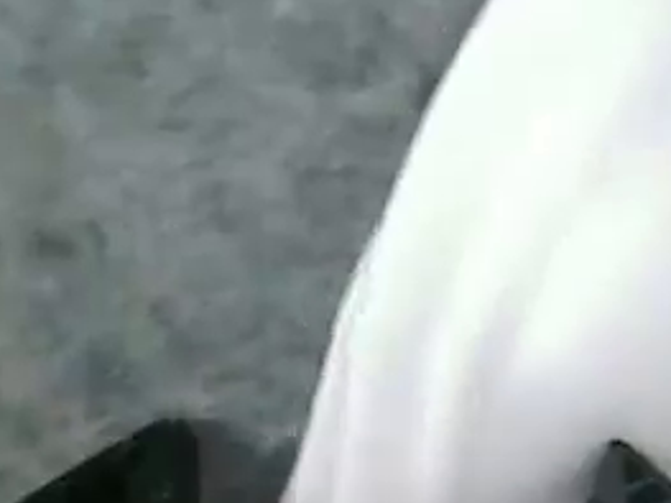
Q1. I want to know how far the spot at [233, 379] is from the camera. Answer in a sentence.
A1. It's roughly 0.119 metres from the lens.

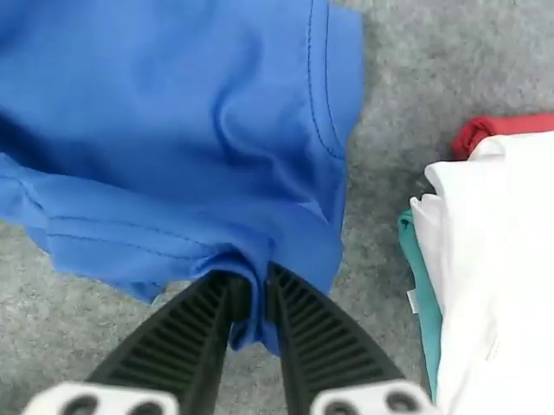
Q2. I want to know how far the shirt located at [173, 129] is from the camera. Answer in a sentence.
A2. It's roughly 0.207 metres from the lens.

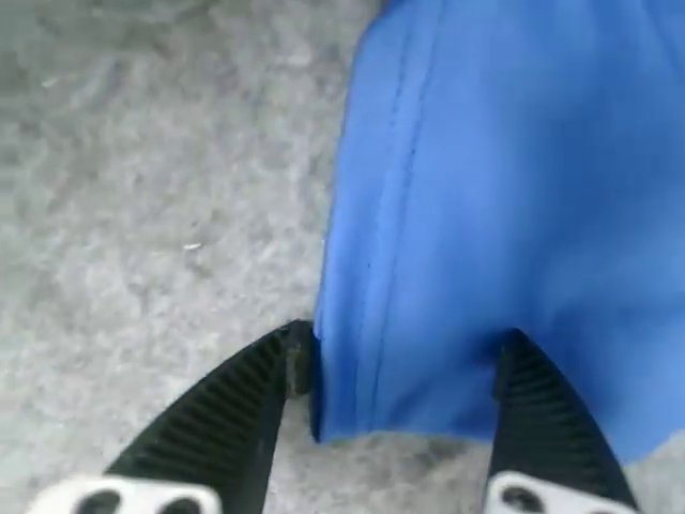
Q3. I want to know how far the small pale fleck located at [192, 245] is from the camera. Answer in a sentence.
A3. It's roughly 0.111 metres from the lens.

